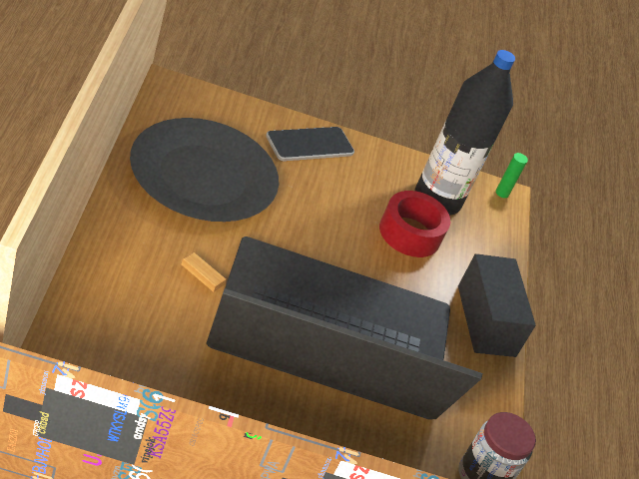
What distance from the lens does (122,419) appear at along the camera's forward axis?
1.359 m

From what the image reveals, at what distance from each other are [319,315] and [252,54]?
1.933m

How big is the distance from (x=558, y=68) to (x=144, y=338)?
2665mm

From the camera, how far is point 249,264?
181.1 centimetres

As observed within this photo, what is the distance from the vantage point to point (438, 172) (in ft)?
6.531

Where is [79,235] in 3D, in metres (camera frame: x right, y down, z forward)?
(-0.357, -0.007, 1.773)

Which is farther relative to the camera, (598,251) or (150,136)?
(598,251)

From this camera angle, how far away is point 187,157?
1.957 metres

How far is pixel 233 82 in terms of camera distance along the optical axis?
11.336 feet

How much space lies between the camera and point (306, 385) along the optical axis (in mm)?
1691

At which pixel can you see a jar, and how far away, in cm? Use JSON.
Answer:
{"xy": [498, 448], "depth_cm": 157.2}

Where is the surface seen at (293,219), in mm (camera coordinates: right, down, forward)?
(-43, -33, 1929)

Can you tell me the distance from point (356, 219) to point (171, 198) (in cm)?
31.4

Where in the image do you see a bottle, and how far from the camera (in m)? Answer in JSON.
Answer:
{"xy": [468, 134], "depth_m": 1.921}

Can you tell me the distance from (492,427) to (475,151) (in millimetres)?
530

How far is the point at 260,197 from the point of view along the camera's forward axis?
1.924 m

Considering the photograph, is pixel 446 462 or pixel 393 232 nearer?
pixel 446 462

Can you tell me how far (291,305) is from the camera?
5.822 feet

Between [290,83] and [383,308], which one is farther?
[290,83]
